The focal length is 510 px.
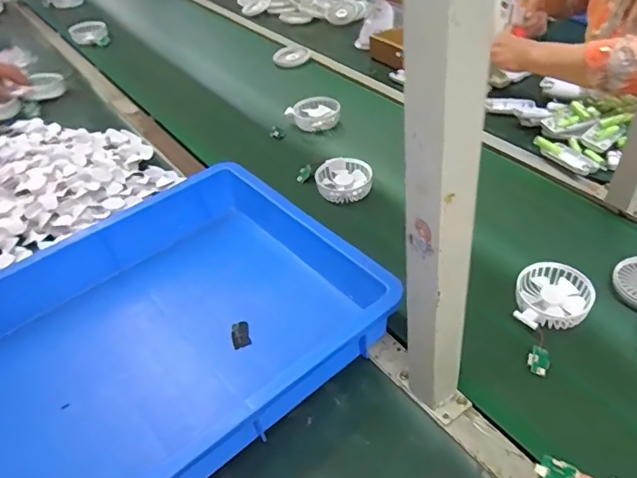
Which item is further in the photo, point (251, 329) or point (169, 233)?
point (169, 233)

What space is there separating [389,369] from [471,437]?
115 mm

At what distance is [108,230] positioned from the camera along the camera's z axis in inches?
27.48

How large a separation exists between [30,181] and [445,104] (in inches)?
29.65

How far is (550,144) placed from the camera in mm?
795

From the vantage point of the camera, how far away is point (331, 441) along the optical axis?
20.35 inches

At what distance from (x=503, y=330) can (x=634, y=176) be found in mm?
318

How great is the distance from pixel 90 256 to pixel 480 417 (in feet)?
1.720

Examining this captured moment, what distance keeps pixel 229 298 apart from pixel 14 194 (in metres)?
0.413

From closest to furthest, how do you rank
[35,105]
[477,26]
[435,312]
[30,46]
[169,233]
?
[477,26] < [435,312] < [169,233] < [35,105] < [30,46]

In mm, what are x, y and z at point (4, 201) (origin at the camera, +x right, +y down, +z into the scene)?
(-472, -57, 831)

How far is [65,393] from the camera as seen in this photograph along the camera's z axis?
1.955 ft

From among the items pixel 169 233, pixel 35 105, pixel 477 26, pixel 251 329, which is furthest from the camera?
pixel 35 105

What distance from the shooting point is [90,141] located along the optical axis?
94.8cm

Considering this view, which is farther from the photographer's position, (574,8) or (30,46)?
(30,46)

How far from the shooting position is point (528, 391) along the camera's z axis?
0.531m

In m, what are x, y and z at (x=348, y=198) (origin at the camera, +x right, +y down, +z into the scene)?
(0.049, -0.063, 0.795)

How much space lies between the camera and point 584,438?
0.499 meters

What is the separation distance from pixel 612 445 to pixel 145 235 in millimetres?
628

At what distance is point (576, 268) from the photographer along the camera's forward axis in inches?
23.83

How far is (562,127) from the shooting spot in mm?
829

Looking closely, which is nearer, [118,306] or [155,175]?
[118,306]

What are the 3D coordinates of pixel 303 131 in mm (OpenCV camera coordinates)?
(-25, -203, 972)
